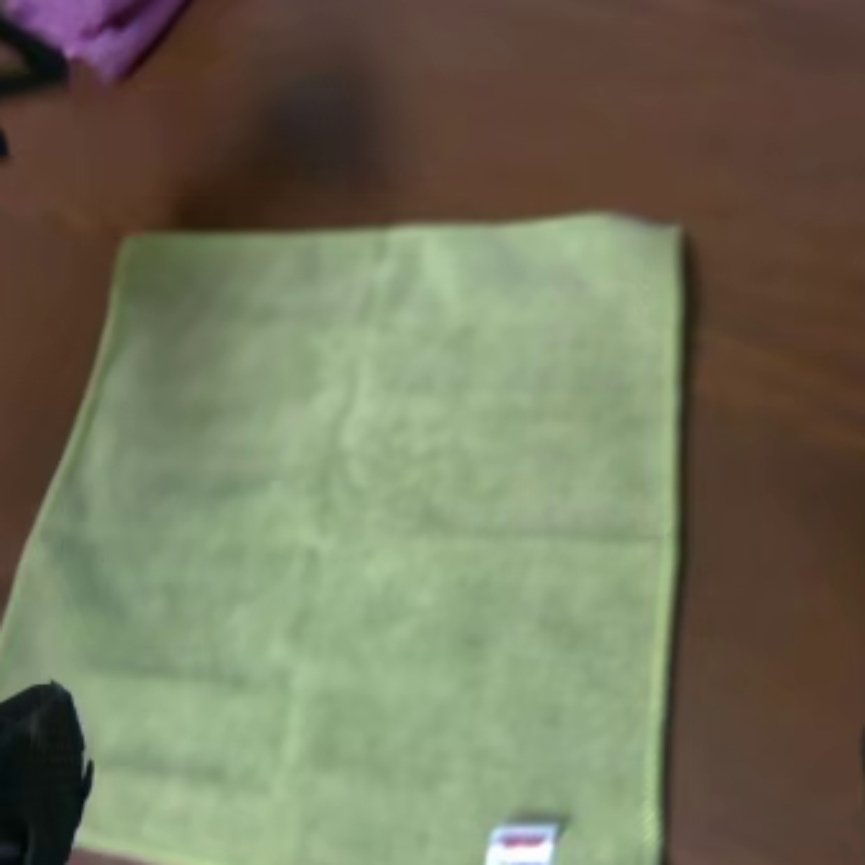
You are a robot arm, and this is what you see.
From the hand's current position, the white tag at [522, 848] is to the right.
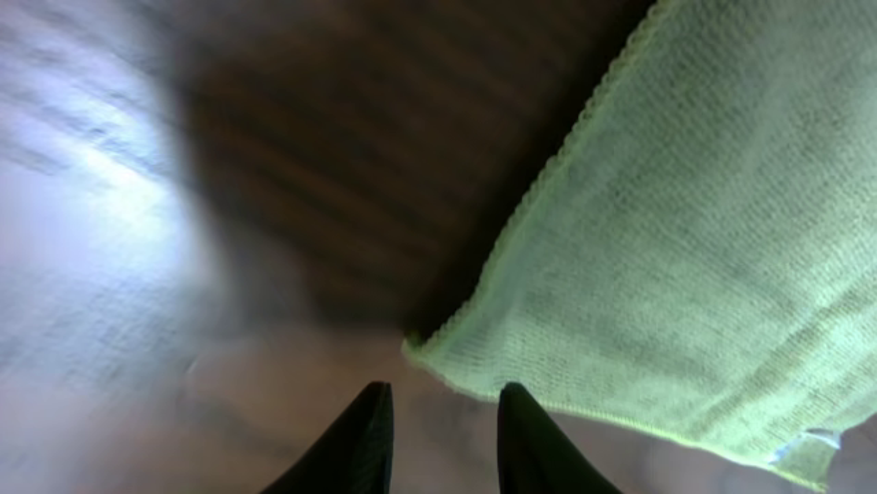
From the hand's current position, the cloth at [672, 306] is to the right.
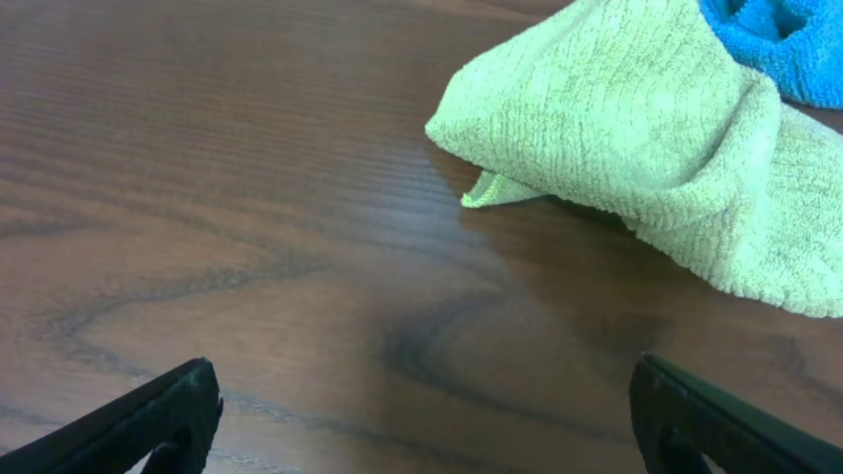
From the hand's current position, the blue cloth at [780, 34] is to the right.
